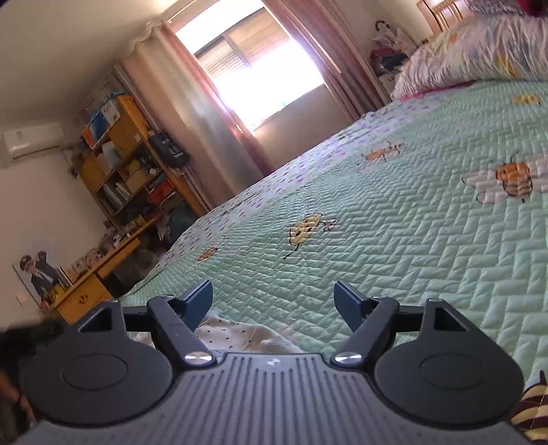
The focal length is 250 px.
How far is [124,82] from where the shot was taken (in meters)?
2.083

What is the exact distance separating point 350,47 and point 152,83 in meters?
1.939

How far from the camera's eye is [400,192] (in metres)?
0.352

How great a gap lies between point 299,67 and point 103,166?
2213 millimetres

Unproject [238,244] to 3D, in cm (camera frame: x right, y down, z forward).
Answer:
(-9.1, 5.6, 63.3)

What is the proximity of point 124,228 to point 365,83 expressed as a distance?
2.564 m

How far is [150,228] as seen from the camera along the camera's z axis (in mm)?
2277

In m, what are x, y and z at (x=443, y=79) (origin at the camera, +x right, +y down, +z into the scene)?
(0.672, -0.571, 0.738)

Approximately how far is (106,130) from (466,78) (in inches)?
108.27

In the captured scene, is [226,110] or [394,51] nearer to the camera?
[394,51]

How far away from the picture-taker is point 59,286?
135.6 cm

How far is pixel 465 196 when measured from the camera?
23.9 centimetres

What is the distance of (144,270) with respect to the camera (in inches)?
82.29

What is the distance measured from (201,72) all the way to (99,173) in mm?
1459

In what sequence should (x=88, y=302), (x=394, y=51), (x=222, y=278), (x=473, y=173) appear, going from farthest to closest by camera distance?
1. (x=394, y=51)
2. (x=88, y=302)
3. (x=222, y=278)
4. (x=473, y=173)

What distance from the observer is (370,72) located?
184.2cm

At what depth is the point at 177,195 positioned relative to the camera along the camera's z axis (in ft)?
7.325

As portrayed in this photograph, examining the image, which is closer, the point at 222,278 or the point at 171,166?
the point at 222,278

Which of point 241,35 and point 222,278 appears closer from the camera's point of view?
point 222,278

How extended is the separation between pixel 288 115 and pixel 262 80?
523mm

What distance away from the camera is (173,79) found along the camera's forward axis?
211.0 cm

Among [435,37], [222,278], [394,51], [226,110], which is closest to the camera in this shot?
[222,278]

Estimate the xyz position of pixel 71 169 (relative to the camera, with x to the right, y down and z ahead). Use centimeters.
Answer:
(-222.1, -57.7, 209.5)
